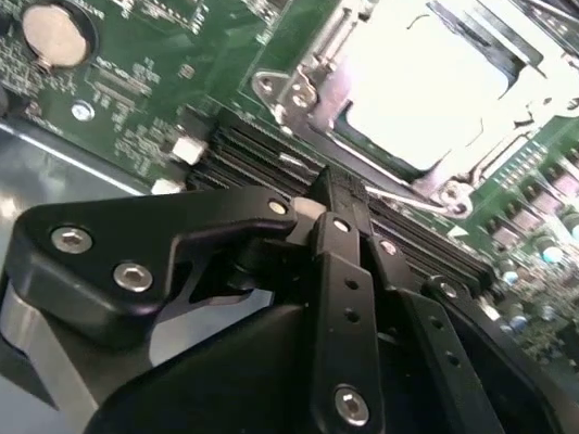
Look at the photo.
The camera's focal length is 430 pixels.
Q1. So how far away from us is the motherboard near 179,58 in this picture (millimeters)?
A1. Roughly 150 mm.

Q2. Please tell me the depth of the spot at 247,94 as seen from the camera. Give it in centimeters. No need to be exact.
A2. About 16 cm.

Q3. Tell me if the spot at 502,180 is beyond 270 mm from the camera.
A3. Nope

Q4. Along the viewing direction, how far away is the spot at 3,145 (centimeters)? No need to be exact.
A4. Maybe 16 cm.

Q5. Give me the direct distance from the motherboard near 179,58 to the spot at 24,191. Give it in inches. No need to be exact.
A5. Somewhere around 3 in.

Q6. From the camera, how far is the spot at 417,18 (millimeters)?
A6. The camera is 131 mm from the spot at 417,18.

